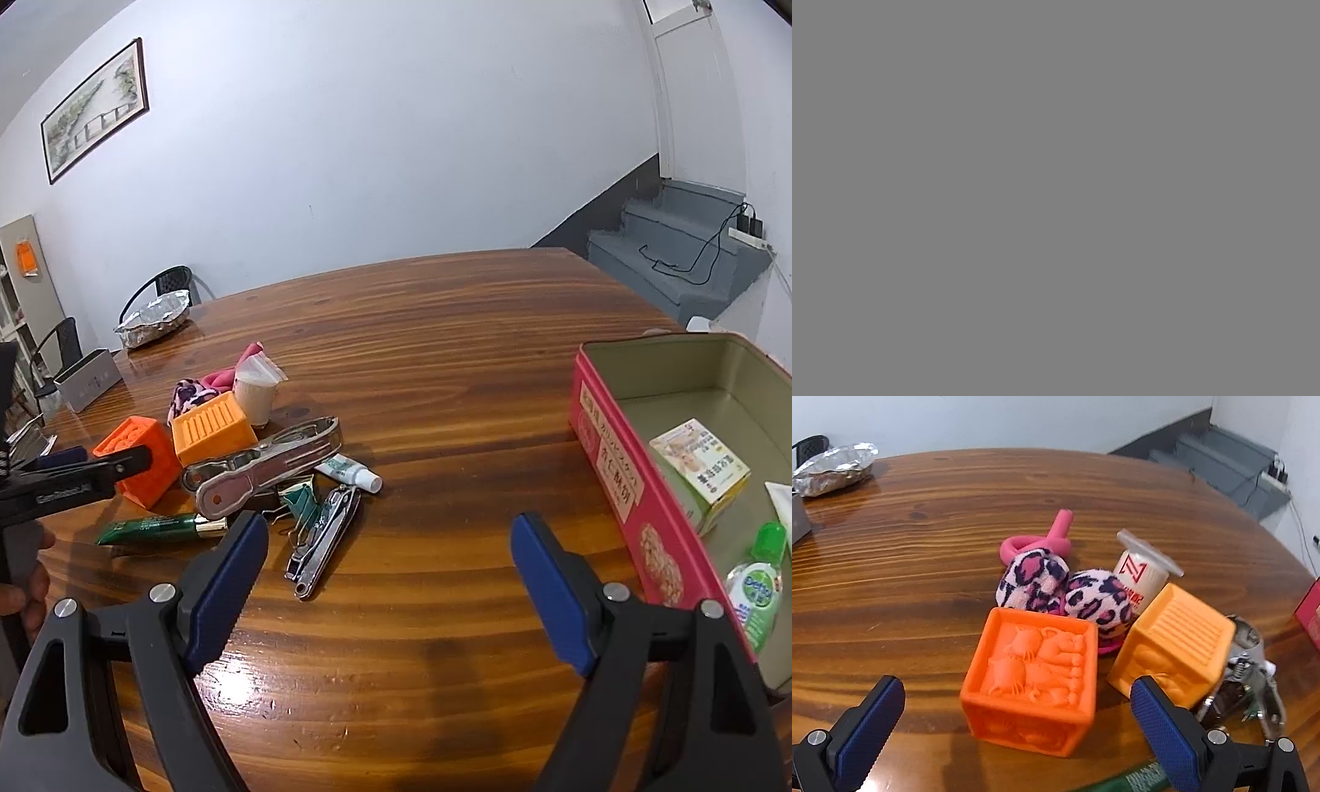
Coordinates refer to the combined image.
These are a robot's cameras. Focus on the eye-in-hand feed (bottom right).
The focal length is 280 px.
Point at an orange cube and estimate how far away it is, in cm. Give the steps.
Location: (1030, 678)
Edge pixels: (968, 668), (1095, 693)
Apparent span = √((1095 − 968)² + (693 − 668)²) = 129 px
Actual span ≈ 5.2 cm
Distance = focal length × actual span / apparent span = 280 × 5.2 / 129 = 11.3 cm
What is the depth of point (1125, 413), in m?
1.423
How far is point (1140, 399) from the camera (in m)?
1.342
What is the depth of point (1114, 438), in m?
1.552
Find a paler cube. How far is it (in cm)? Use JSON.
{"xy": [1171, 641], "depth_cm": 12.4}
